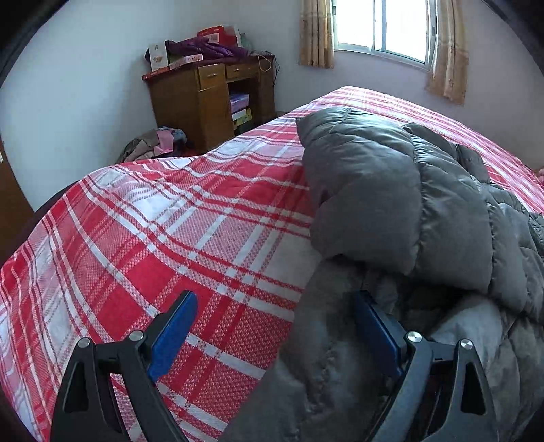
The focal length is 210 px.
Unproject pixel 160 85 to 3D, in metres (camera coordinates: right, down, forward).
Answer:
(-0.832, -1.090, 1.074)

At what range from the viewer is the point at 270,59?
151.3cm

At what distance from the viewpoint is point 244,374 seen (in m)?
0.103

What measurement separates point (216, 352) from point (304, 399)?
2.40 inches

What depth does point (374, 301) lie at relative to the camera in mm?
96

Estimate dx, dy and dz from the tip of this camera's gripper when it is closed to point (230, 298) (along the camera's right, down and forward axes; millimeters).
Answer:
(-30, 8, 5)

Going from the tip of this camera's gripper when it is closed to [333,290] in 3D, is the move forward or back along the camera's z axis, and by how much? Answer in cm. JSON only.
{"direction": "back", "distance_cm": 2.0}

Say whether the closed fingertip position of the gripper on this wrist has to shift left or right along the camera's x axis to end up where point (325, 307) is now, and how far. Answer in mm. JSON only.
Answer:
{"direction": "right", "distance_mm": 28}

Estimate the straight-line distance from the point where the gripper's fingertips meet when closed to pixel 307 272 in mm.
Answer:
30

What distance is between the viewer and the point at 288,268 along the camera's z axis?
0.491 feet

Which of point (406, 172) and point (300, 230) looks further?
point (300, 230)

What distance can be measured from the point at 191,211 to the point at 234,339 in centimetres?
13.1

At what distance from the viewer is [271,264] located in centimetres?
15.3

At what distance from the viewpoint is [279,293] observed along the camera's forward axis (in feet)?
0.451

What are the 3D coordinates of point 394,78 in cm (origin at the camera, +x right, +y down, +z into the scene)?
(108.9, -141.5, 126.4)

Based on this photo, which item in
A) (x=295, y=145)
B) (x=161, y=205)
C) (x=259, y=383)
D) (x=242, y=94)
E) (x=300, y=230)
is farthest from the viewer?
(x=242, y=94)

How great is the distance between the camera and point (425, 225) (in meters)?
0.094

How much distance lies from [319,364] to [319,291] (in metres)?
0.041

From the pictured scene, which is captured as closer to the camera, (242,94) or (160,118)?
(160,118)

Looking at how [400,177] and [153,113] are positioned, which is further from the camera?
[153,113]

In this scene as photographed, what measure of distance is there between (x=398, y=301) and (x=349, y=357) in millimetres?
47

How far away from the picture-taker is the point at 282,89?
1813 millimetres

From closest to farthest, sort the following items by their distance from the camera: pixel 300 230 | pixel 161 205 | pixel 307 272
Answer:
pixel 307 272
pixel 300 230
pixel 161 205

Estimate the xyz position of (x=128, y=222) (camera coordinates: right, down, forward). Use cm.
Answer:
(-14.5, -1.3, 17.2)

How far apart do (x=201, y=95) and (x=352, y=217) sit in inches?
55.82

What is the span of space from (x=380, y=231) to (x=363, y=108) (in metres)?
0.606

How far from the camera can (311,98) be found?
1.765 m
